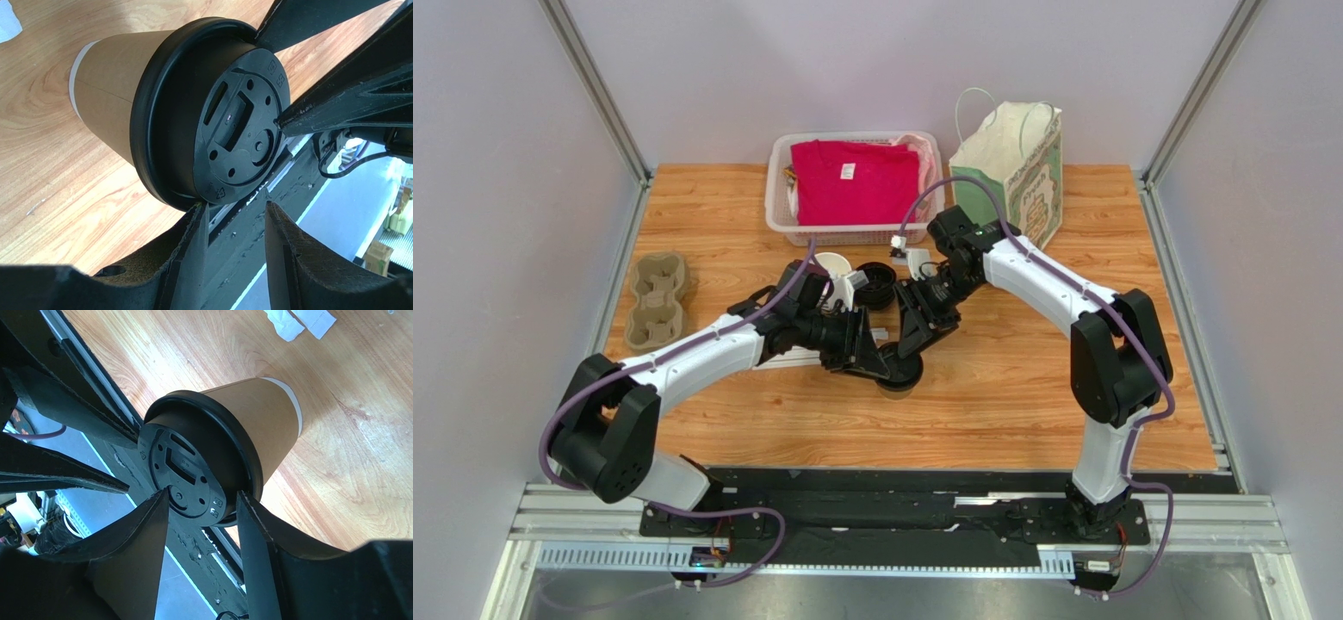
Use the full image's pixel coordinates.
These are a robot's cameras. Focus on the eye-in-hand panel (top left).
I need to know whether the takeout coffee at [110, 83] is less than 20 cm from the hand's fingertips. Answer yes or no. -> Yes.
